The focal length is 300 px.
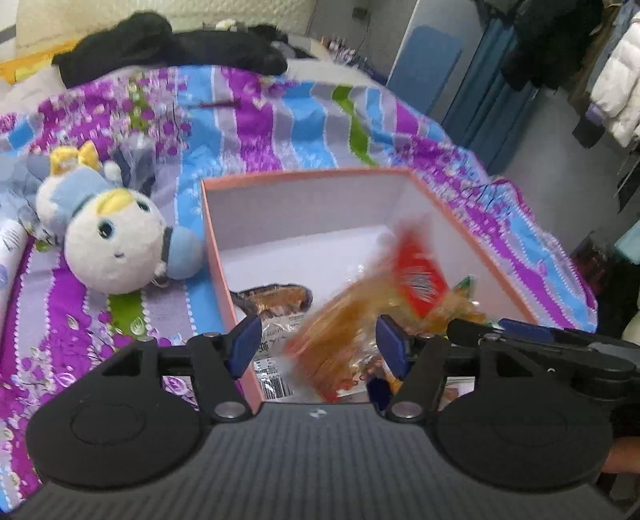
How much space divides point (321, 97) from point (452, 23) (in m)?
1.62

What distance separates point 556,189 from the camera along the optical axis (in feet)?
5.27

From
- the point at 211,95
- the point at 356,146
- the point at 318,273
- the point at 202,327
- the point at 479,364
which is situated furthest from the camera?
the point at 356,146

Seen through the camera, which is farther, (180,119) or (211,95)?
(211,95)

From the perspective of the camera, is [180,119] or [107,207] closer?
[107,207]

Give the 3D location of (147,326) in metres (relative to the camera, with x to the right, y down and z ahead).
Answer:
(-0.197, 0.087, 0.297)

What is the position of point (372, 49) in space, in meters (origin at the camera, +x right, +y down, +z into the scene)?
(0.353, -1.344, 1.644)

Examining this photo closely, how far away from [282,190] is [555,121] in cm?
216.3

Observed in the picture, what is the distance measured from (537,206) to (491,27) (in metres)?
1.39

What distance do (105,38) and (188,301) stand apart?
2.657 feet

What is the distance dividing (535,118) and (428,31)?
3.386 ft

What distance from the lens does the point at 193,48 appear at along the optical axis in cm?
56.8

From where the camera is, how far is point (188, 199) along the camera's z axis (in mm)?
420

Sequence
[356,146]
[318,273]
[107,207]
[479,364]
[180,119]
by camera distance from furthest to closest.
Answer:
[356,146], [180,119], [318,273], [107,207], [479,364]

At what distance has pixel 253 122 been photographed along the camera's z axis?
1.786 feet

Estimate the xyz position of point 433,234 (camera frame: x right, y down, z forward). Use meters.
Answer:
(0.168, -0.025, 0.418)

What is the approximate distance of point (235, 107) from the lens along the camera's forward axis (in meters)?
0.53

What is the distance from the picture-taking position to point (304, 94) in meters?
0.61

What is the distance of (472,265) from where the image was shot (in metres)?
0.36

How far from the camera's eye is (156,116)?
1.431 feet

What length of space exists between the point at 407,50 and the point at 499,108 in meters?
0.84

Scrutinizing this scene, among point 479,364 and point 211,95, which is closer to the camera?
point 479,364

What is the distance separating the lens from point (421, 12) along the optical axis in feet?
4.15
